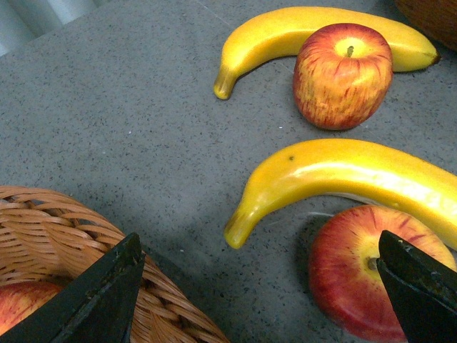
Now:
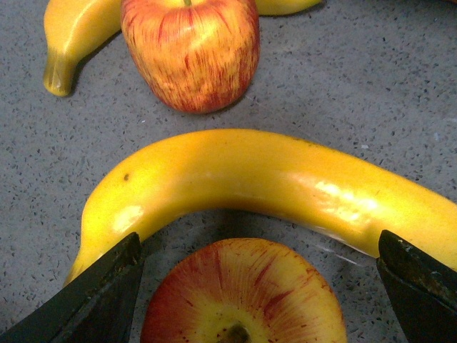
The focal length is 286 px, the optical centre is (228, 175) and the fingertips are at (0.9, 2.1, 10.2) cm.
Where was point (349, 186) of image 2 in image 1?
[451, 192]
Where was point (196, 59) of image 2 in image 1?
[353, 91]
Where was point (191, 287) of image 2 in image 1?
[355, 224]
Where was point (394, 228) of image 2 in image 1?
out of view
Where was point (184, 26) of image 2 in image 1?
[354, 70]
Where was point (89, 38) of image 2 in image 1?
[249, 63]
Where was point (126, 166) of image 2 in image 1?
[290, 152]
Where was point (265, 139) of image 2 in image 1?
[390, 152]
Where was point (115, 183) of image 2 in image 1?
[282, 160]
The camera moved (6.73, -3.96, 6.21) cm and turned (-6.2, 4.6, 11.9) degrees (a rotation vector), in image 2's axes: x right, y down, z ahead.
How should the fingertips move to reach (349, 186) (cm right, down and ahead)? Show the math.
Match in image 1: (451, 192)
Lens distortion: small
With the camera's turn undone = (451, 192) rotated by (6.2, -4.6, -11.9) degrees = (414, 119)
Parallax in y = 119 − 186 = -67 px
Pixels from centre = 119 − 175 = -56 px
Depth = (focal length × move down − pixels from centre × move ahead) ÷ parallax = (286 × (-3.96) − (-56) × 6.21) ÷ (-67) = (-1132.56 − (-347.76)) ÷ (-67) = -784.8 ÷ (-67) = 11.7 cm
Right of the camera = (x − centre x) × depth ÷ focal length = (349 − 228) × 11.7 ÷ 286 = 4.9 cm
Down from the camera = (y − centre y) × depth ÷ focal length = (186 − 175) × 11.7 ÷ 286 = 0.4 cm
From the fingertips = (right, down, depth) − fingertips = (4.9, 0.4, 11.7) − (0.9, 2.1, 10.2) = (4.0, -1.7, 1.5) cm
Between the fingers? no
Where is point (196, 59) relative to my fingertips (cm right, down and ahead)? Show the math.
Match in image 1: (353, 91)
Lens distortion: small
With the camera's turn undone = (353, 91) rotated by (6.2, -4.6, -11.9) degrees = (308, 37)
Parallax in x = 308 − 196 = 112 px
Pixels from centre = 308 − 228 = 80 px
Depth = (focal length × move right − pixels from centre × move ahead) ÷ parallax = (286 × 6.73 − 80 × 6.21) ÷ 112 = (1924.78 − 496.8) ÷ 112 = 1427.98 ÷ 112 = 12.7 cm
Right of the camera = (x − centre x) × depth ÷ focal length = (196 − 228) × 12.7 ÷ 286 = -1.4 cm
Down from the camera = (y − centre y) × depth ÷ focal length = (59 − 175) × 12.7 ÷ 286 = -5.2 cm
From the fingertips = (right, down, depth) − fingertips = (-1.4, -5.2, 12.7) − (0.9, 2.1, 10.2) = (-2.3, -7.3, 2.5) cm
Between the fingers? no
